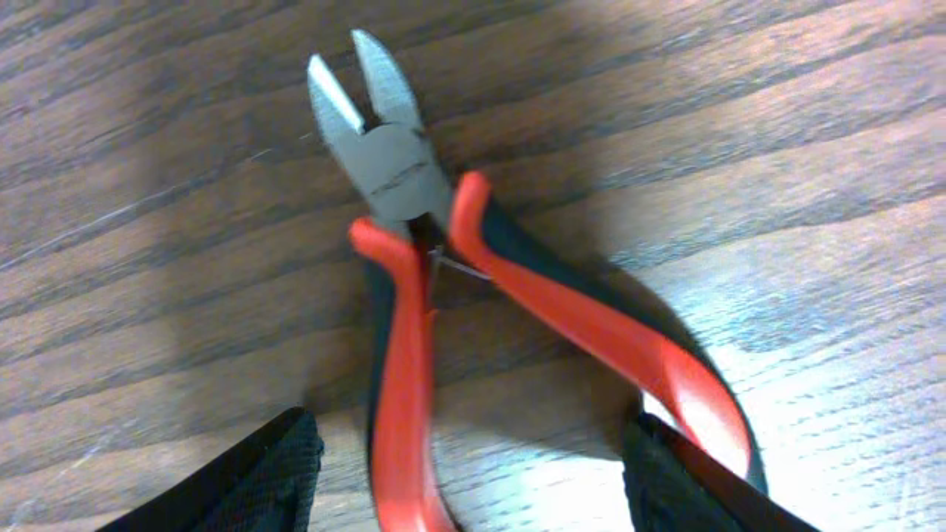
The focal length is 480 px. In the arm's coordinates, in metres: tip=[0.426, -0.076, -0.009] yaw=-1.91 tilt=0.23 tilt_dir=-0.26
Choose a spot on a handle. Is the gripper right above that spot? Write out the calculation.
Handle: at (411, 510)
Going straight down, the gripper lands at: (472, 431)
Gap right in the picture ~ -0.012 m
Gap up in the picture ~ -0.009 m
Picture right, in the arm's axes = (cos(yaw), sin(yaw)) = (cos(-1.91), sin(-1.91)) = (-0.333, -0.943)
Picture up, in the arm's axes = (-sin(yaw), cos(yaw)) = (0.943, -0.333)
Move = gap right * picture right + gap up * picture up = -0.012 * (-0.333, -0.943) + (-0.009) * (0.943, -0.333) = (-0.004, 0.014) m
Target = tip + move = (0.426, -0.076) + (-0.004, 0.014) = (0.422, -0.062) m
Length of the move = sqrt((-0.004)**2 + 0.014**2) = 0.015 m
Lined up (within 0.02 m)? 0.015 < 0.02, so yes
